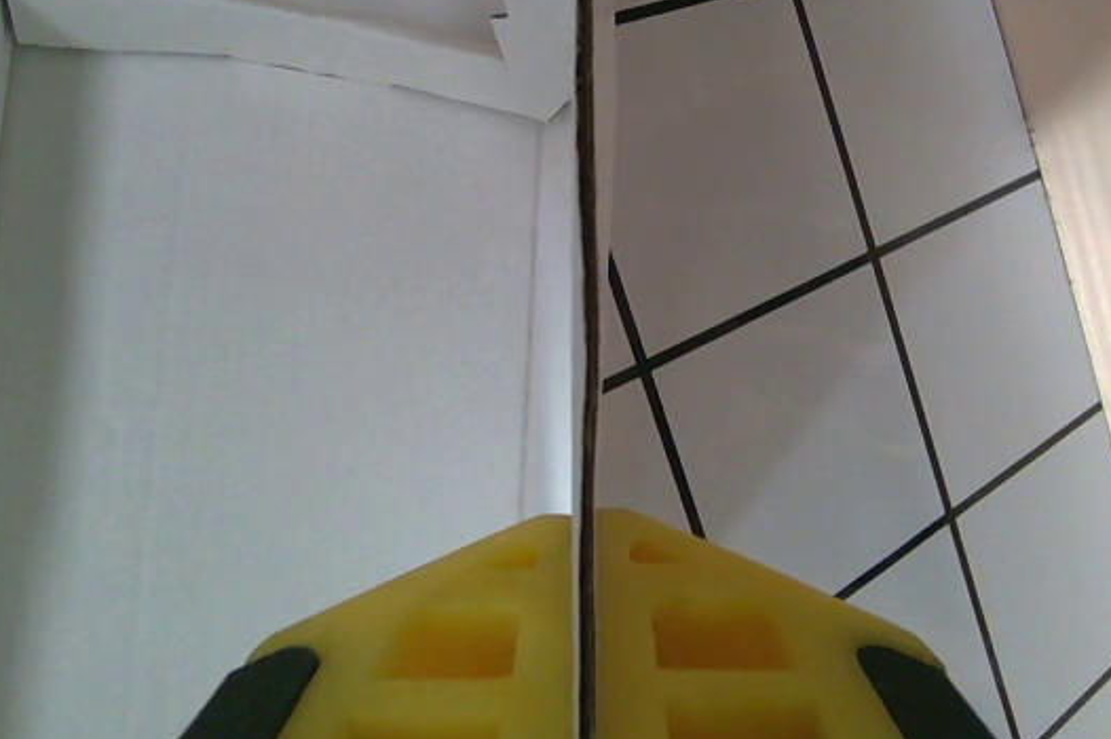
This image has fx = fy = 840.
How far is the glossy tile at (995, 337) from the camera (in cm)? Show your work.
Actual size ≈ 9.4 cm
Edge pixels: (961, 220), (1028, 451)
Apparent size = √((1028 - 961)² + (451 - 220)²) = 241 px
Distance = focal length × actual size / apparent size = 840 × 9.4 / 241 = 32.8 cm
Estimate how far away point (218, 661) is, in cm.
19.1
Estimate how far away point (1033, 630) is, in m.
0.315
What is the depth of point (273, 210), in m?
0.203
